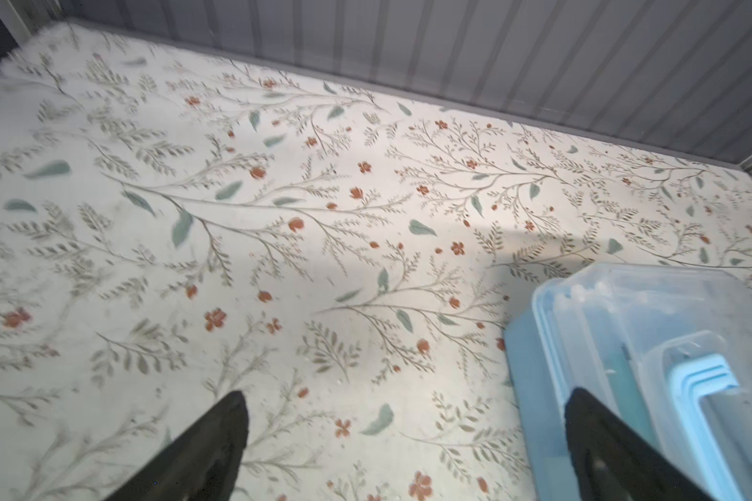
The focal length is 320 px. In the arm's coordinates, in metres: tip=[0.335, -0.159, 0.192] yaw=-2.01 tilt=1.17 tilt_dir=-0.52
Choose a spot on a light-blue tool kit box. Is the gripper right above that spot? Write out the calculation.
Light-blue tool kit box: pixel (675, 372)
Where the gripper would land: (355, 471)
Error right in the picture ~ 0.172 m
Error up in the picture ~ 0.034 m
Picture right, in the arm's axes = (cos(yaw), sin(yaw)) = (cos(-2.01), sin(-2.01)) = (-0.425, -0.905)
Picture up, in the arm's axes = (-sin(yaw), cos(yaw)) = (0.905, -0.425)
Move = error right * picture right + error up * picture up = 0.172 * (-0.425, -0.905) + 0.034 * (0.905, -0.425) = (-0.042, -0.170) m
Goal = tip + move = (0.335, -0.159) + (-0.042, -0.170) = (0.293, -0.329) m
Distance to move = sqrt((-0.042)**2 + (-0.170)**2) = 0.175 m
Lined up (within 0.02 m)? 0.175 >= 0.02, so no
